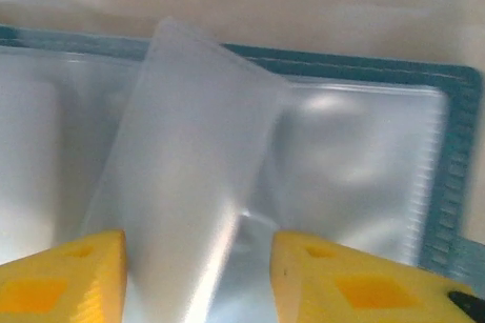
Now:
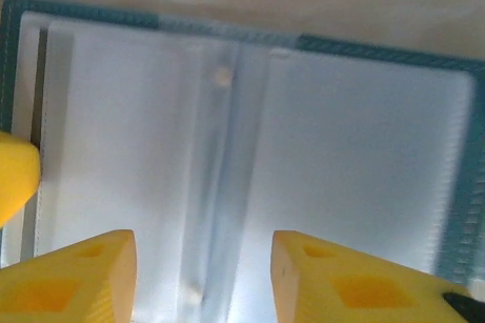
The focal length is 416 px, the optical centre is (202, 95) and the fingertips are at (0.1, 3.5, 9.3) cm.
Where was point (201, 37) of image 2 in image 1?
[83, 55]
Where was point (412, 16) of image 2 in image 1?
[362, 14]
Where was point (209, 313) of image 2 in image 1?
out of view
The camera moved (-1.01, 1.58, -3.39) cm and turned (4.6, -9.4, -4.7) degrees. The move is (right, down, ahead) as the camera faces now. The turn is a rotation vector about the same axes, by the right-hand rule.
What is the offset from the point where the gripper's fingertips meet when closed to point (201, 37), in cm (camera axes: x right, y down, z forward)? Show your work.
Match in image 1: (83, 55)
Lens distortion: small
With the camera's turn undone = (83, 55) rotated by (-4.6, 9.4, 4.7) degrees = (157, 83)
Parallax in y = 83 - 37 = 46 px
Pixels from centre = 83 - 95 = -12 px
Depth = (focal length × move down - pixels from centre × move ahead) / parallax = (416 × 1.58 - (-12) × (-3.39)) / 46 = (657.28 - 40.68) / 46 = 616.6 / 46 = 13.4 cm
Right of the camera = (x - centre x) × depth / focal length = (201 - 202) × 13.4 / 416 = 0.0 cm
Down from the camera = (y - centre y) × depth / focal length = (37 - 95) × 13.4 / 416 = -1.9 cm
From the fingertips = (right, down, depth) - fingertips = (0.0, -1.9, 13.4) - (0.1, 3.5, 9.3) = (-0.1, -5.4, 4.1) cm
Between the fingers? no
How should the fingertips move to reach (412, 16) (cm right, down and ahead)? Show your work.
Match in image 1: (362, 14)
Lens distortion: small
With the camera's turn undone = (362, 14) rotated by (-4.6, 9.4, 4.7) degrees = (449, 60)
Parallax in y = 60 - 16 = 44 px
Pixels from centre = 60 - 95 = -35 px
Depth = (focal length × move down - pixels from centre × move ahead) / parallax = (416 × 1.58 - (-35) × (-3.39)) / 44 = (657.28 - 118.65) / 44 = 538.63 / 44 = 12.2 cm
Right of the camera = (x - centre x) × depth / focal length = (412 - 202) × 12.2 / 416 = 6.2 cm
Down from the camera = (y - centre y) × depth / focal length = (16 - 95) × 12.2 / 416 = -2.3 cm
From the fingertips = (right, down, depth) - fingertips = (6.2, -2.3, 12.2) - (0.1, 3.5, 9.3) = (6.1, -5.8, 2.9) cm
Between the fingers? no
